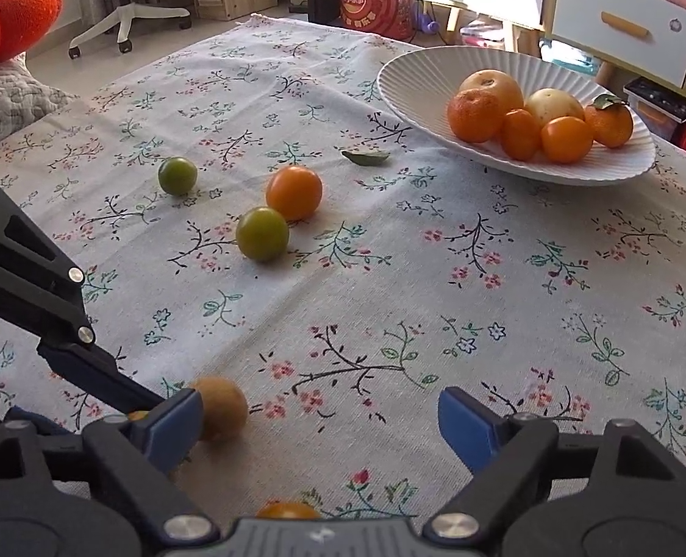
Give me the range from the camera to pixel (370,430). Report lengths in centimeters. Digits only. 17.5
Give me the range from the camera to pixel (90,203). Report lengths in centimeters. Digits only. 29.0
Give me the range from the camera to pixel (423,159). Report lengths in centimeters. Digits only. 30.8
Give me the range from the camera to pixel (571,120). Report lengths in centimeters. Digits only. 26.2
